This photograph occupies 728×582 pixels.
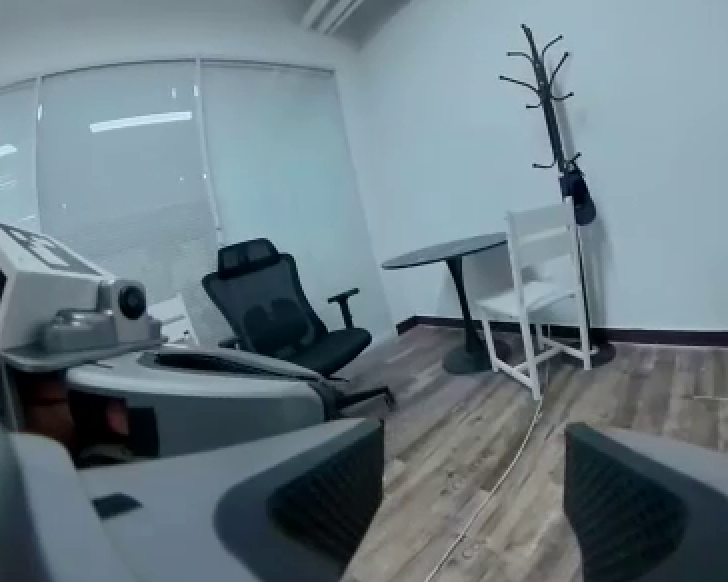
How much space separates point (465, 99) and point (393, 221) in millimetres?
1178

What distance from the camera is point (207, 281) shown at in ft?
5.438

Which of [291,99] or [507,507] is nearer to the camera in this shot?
[507,507]

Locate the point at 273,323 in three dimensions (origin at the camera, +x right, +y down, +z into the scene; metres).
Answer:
(-0.486, 0.169, 1.679)

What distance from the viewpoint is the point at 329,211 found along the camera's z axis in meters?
2.398

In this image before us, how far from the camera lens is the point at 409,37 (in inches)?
72.24

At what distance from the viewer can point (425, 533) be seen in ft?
2.591

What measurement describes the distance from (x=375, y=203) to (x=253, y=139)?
110.2 centimetres

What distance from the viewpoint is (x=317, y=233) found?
2355 mm

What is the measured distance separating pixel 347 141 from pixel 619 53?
82.30 inches

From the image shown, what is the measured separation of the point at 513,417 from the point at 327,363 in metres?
0.810

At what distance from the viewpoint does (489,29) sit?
1314 millimetres

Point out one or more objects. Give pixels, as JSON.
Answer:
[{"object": "white cable", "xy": [445, 557]}]

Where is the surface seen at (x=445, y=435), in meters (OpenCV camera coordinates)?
(0.314, 0.627, 1.206)

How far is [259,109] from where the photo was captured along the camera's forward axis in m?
2.048

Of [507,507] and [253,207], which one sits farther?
[253,207]

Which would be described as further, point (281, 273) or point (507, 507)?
point (281, 273)

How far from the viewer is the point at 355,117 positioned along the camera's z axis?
2.426 m
